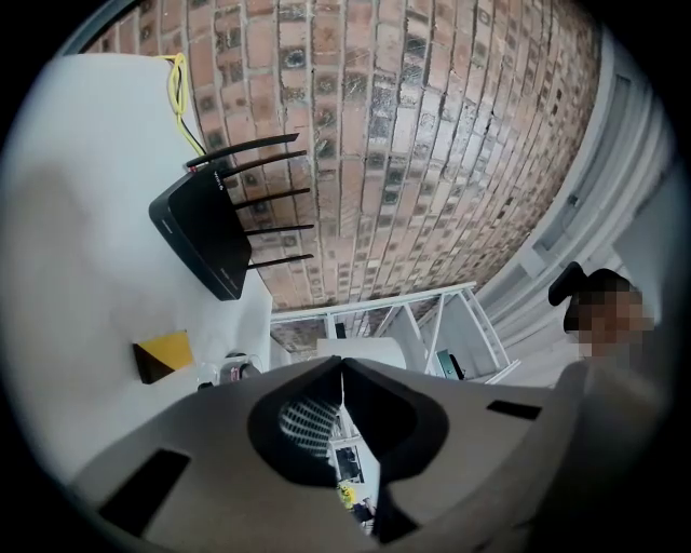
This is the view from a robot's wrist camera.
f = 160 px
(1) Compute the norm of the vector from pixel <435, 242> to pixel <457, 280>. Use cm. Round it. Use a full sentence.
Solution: The actual distance between pixel <435, 242> and pixel <457, 280> is close to 62 cm.
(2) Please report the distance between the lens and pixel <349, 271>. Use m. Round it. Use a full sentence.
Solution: Pixel <349, 271> is at a depth of 0.79 m.
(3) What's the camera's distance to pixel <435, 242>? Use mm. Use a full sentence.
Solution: The estimated depth of pixel <435, 242> from the camera is 741 mm.
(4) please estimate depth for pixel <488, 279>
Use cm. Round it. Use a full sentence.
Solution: The z-distance from the camera to pixel <488, 279> is 129 cm.
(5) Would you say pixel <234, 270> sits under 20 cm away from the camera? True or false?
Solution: false
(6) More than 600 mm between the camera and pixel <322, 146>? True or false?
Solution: false
